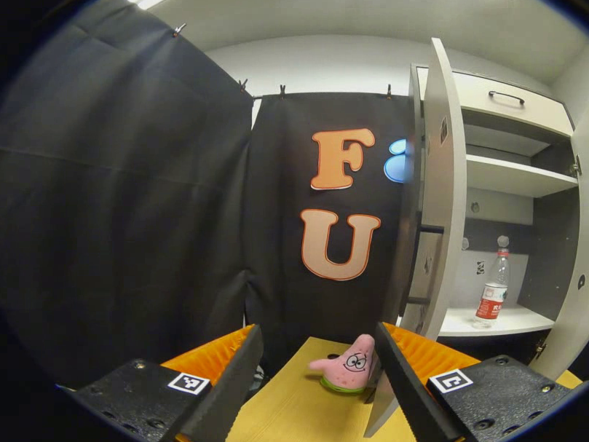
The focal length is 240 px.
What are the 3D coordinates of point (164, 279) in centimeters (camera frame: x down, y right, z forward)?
(20.3, -40.3, 61.2)

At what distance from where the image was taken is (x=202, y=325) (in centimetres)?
73.7

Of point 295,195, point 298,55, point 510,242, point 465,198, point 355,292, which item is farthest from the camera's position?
point 298,55

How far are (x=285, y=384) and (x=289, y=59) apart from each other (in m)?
2.575

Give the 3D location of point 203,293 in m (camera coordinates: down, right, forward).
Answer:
(0.298, -0.340, 0.773)

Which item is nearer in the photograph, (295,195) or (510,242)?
(510,242)

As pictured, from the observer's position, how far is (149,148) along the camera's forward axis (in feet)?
1.806

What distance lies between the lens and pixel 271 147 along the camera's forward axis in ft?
3.413

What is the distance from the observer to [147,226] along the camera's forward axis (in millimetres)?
569

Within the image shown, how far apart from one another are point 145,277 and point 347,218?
0.733m

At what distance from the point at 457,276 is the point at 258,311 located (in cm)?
80.4

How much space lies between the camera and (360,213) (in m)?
0.848

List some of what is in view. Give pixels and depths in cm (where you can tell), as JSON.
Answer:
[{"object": "cabinet", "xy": [514, 107]}, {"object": "pink star plush toy", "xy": [345, 367], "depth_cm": 47.8}, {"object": "wooden table", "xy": [307, 423]}]

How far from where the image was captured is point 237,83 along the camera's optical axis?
93.1 centimetres

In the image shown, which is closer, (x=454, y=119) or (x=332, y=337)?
(x=454, y=119)

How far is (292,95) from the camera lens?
3.614 feet

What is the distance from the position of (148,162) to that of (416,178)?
692mm

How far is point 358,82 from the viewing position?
4.895 ft
